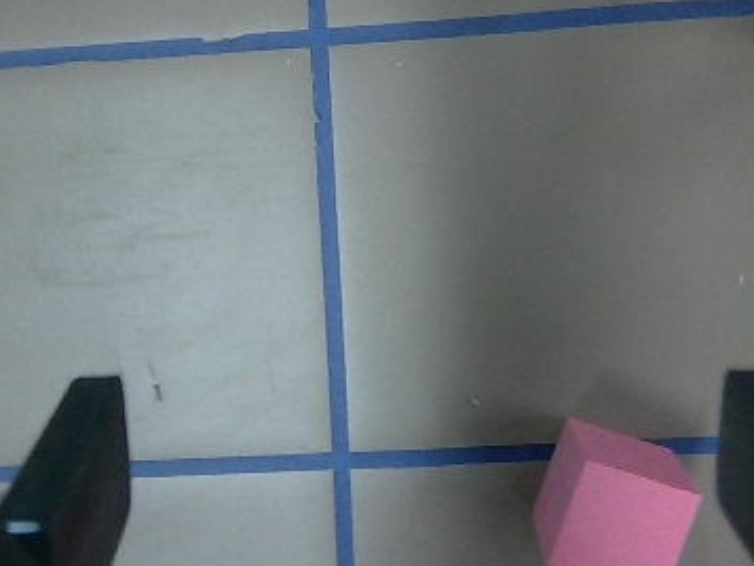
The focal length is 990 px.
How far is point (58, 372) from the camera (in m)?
0.556
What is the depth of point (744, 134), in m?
0.523
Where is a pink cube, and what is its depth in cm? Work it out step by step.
Pixel: (617, 503)
Endpoints: (543, 487), (688, 535)
Size in pixels = √((688 − 543)² + (535 − 487)²) = 153 px
Actual size ≈ 7.7 cm
Depth = focal length × actual size ÷ size in pixels = 990 × 7.7 ÷ 153 = 49.8 cm
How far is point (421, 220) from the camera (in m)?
0.537
